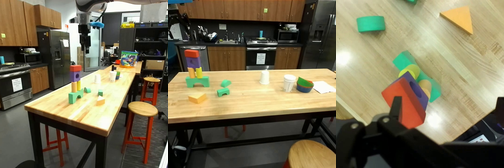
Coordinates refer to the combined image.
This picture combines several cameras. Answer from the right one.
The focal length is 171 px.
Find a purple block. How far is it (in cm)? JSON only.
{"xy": [424, 101], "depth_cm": 33.8}
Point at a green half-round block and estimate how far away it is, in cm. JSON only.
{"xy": [371, 24], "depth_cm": 46.6}
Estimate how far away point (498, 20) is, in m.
0.457
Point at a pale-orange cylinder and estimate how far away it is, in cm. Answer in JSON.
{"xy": [426, 86], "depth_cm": 39.7}
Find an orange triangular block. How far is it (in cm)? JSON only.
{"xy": [461, 18], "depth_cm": 43.3}
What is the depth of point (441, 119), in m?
0.556
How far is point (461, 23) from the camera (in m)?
0.436
